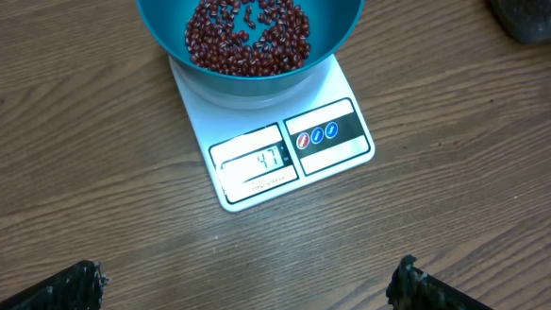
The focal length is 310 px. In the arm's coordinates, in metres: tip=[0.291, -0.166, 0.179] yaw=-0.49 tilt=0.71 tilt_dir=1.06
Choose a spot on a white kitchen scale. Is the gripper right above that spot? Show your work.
White kitchen scale: at (285, 138)
Spot straight below the gripper: (244, 260)
Offset right in the image ≈ 0.036 m
Offset up in the image ≈ 0.109 m
Image right, in the arm's axes = (cos(yaw), sin(yaw)) = (cos(-0.49), sin(-0.49)) = (0.882, -0.471)
Image up, in the arm's axes = (-sin(yaw), cos(yaw)) = (0.471, 0.882)
Move = offset right × image right + offset up × image up = 0.036 × (0.882, -0.471) + 0.109 × (0.471, 0.882) = (0.083, 0.079) m
New position = tip + move = (0.291, -0.166) + (0.083, 0.079) = (0.374, -0.087) m
Distance to move = √(0.083² + 0.079²) = 0.115 m
Lined up (within 0.02 m)? 0.115 ≥ 0.02, so no
